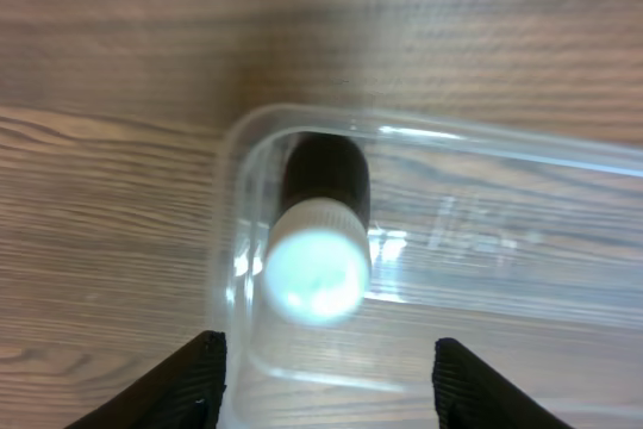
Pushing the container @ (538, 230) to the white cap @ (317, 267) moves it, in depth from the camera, closer
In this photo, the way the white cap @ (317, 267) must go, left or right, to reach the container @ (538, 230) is right.
